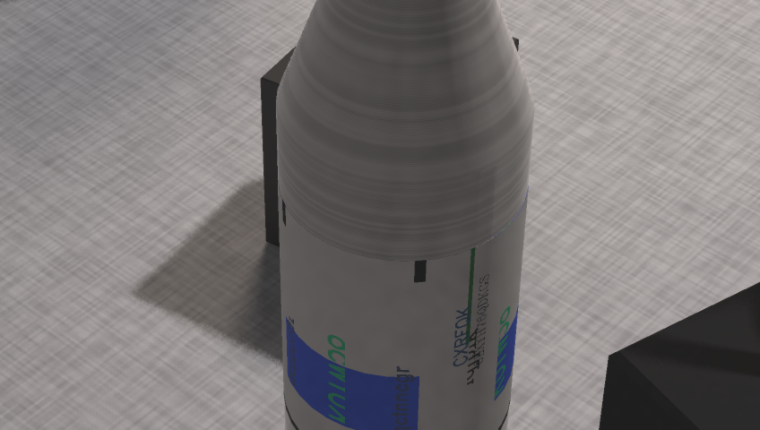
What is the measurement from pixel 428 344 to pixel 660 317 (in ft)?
0.499

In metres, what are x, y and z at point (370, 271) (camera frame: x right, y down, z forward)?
(-0.002, 0.013, 0.444)

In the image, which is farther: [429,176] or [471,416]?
[471,416]

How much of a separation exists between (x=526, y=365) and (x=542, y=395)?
13 mm

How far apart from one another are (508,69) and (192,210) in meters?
0.217

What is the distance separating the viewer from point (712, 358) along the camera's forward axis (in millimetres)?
500

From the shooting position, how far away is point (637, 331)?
1.925ft

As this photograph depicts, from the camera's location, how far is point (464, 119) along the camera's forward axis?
0.423 m

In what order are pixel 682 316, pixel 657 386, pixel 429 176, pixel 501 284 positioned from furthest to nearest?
pixel 682 316 → pixel 657 386 → pixel 501 284 → pixel 429 176

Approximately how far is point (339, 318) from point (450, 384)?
34mm

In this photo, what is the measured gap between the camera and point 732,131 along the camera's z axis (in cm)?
66.0

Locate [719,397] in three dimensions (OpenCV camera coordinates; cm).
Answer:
(8.6, 4.6, 49.0)

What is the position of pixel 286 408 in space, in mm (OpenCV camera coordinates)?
(-25, 51, 506)

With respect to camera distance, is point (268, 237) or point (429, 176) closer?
point (429, 176)

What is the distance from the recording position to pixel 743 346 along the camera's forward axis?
0.503 metres

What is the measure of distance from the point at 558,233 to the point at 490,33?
0.205 metres

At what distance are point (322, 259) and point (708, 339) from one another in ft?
0.381

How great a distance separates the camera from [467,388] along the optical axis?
0.475 m

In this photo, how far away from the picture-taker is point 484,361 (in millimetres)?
474

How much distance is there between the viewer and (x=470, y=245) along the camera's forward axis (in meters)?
0.443

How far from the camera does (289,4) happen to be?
71.2 centimetres

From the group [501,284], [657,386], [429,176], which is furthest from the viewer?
[657,386]
